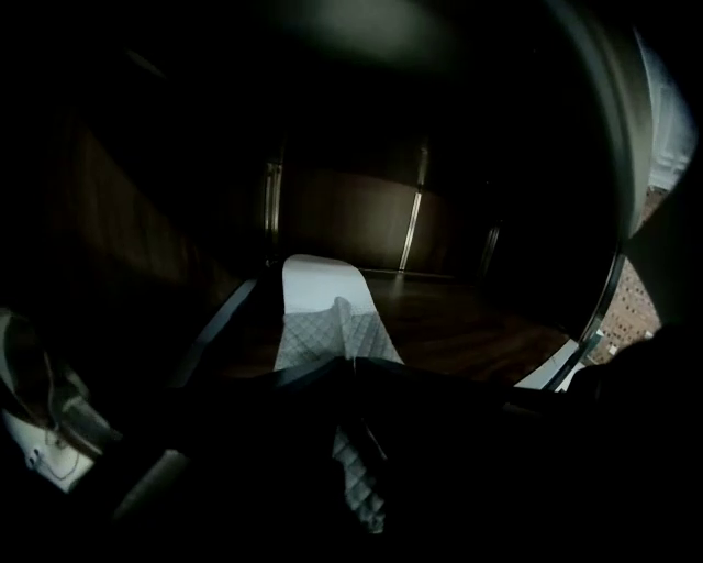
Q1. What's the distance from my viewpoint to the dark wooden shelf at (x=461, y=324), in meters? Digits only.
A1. 0.259

